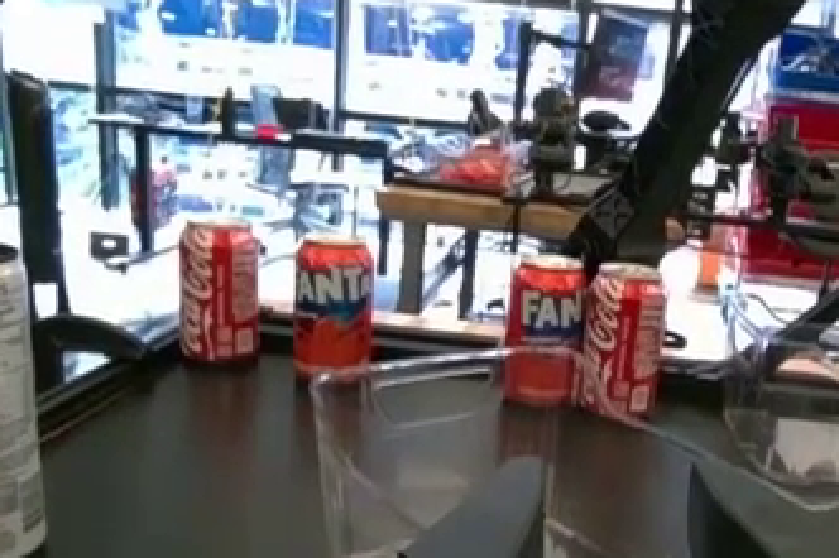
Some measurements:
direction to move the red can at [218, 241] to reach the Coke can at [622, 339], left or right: right
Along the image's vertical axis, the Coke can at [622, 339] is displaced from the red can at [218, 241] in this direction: down.
